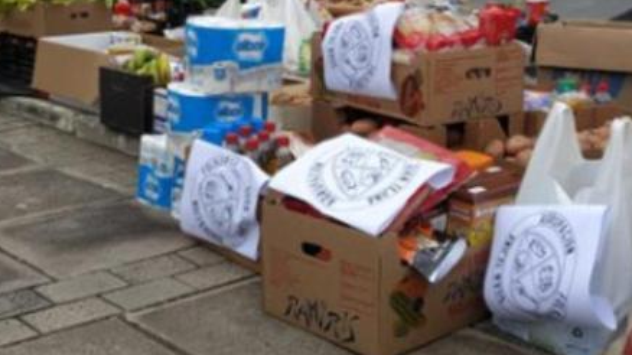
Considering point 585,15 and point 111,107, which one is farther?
point 585,15

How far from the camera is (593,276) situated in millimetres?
3093

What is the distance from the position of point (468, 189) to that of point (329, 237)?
0.45 metres

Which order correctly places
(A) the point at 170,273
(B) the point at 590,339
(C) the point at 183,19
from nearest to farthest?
(B) the point at 590,339 < (A) the point at 170,273 < (C) the point at 183,19

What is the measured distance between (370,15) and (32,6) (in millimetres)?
3903

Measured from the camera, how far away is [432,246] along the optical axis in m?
3.35

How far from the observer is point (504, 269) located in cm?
331

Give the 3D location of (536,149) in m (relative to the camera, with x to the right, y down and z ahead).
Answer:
(0.67, -0.09, 3.40)

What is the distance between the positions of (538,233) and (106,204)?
2383mm

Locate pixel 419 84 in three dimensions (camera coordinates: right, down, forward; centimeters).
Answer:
(38, -34, 411)

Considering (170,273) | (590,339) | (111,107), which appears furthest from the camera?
(111,107)

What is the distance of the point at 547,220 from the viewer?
10.5 ft

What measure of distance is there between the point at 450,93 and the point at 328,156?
76cm

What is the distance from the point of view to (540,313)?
317 cm

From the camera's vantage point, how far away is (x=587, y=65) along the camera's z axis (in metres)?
4.84

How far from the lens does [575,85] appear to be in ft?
16.0

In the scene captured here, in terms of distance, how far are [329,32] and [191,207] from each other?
2.92 feet

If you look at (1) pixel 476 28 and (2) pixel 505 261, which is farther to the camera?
(1) pixel 476 28

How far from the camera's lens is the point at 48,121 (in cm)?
681

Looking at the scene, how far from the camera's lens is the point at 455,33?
429 centimetres

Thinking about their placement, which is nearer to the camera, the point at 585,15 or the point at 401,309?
the point at 401,309

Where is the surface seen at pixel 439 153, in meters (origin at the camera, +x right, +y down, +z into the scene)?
(0.41, -0.08, 3.70)

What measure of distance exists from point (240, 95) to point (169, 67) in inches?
54.8
